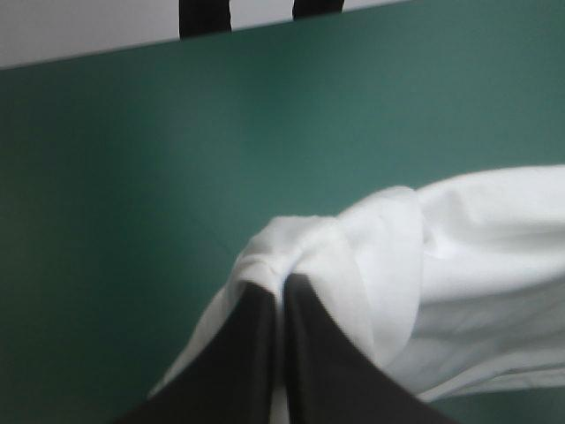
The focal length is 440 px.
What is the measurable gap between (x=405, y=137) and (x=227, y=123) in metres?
0.214

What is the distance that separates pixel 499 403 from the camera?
0.388 meters

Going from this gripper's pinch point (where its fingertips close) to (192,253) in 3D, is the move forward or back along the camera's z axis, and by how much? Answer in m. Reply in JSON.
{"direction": "forward", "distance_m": 0.332}

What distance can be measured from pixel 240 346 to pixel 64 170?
459mm

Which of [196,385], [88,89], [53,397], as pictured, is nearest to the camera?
[196,385]

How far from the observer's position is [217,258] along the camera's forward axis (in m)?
0.452

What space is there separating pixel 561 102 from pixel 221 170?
0.441 metres

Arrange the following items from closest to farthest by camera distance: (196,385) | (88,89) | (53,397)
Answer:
(196,385) → (53,397) → (88,89)

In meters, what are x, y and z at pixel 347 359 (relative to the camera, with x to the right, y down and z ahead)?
(0.012, 0.030, 0.076)

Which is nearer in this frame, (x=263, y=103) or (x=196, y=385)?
(x=196, y=385)

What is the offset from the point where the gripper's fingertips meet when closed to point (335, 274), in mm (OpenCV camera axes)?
(15, -7, 5)

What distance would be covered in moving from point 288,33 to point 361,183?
0.759 ft

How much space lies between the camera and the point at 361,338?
133 mm

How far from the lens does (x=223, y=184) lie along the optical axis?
0.486m

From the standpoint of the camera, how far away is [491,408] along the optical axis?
385 millimetres

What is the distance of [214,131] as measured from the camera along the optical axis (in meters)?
0.510

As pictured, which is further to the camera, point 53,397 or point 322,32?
point 322,32

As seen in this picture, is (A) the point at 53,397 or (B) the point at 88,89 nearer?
(A) the point at 53,397

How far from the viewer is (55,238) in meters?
0.451

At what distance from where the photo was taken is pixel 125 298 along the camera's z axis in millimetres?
431

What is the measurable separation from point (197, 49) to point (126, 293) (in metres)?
0.307

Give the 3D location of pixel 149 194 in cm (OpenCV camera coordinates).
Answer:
(-14.0, 0.5, 47.5)

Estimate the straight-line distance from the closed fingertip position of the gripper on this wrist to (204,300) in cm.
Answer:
33.1

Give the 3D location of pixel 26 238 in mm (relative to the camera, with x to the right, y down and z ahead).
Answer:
(-256, 50, 449)

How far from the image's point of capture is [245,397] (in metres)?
0.064

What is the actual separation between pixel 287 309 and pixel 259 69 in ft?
1.595

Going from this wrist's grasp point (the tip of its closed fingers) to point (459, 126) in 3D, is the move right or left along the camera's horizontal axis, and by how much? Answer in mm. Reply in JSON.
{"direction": "right", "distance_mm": 219}
